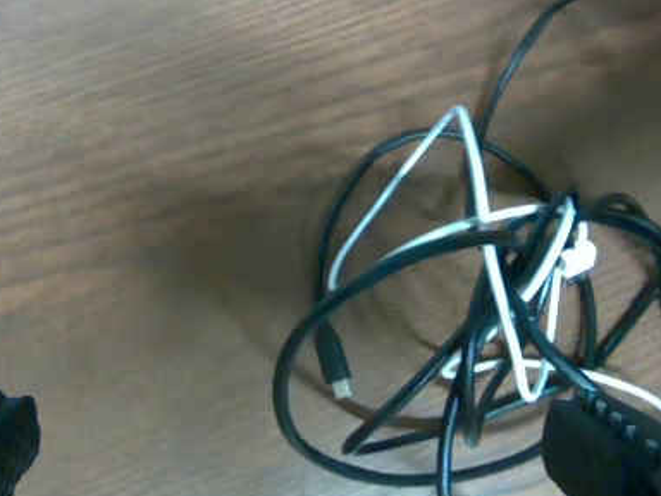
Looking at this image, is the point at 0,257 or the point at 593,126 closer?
the point at 0,257

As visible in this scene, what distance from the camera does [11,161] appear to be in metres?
0.286

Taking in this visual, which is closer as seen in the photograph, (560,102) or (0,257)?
(0,257)

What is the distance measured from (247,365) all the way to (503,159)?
164mm

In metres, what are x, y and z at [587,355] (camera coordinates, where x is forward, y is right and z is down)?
(0.261, 0.115, 0.048)

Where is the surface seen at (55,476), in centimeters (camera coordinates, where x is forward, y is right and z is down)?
(24.3, -12.2, 10.1)

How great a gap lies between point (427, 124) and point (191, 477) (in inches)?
8.09

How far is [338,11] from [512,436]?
239 mm

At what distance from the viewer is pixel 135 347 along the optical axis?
26.0 centimetres

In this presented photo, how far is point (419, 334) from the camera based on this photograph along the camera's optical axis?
0.264 metres

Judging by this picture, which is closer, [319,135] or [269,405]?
[269,405]

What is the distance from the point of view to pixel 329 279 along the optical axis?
0.270 meters

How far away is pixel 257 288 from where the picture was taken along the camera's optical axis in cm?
26.9

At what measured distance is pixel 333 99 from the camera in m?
0.298

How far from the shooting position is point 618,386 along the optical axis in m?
0.257

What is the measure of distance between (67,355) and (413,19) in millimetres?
254

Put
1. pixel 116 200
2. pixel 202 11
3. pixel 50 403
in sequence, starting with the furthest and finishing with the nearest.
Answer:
pixel 202 11, pixel 116 200, pixel 50 403

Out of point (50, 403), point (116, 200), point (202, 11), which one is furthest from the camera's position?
point (202, 11)

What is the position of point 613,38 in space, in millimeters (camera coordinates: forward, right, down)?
(311, 155, -115)

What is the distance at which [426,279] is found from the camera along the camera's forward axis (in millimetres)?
271

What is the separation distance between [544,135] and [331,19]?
13.2 cm

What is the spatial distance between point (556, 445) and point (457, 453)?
0.555ft

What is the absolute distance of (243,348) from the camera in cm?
26.1
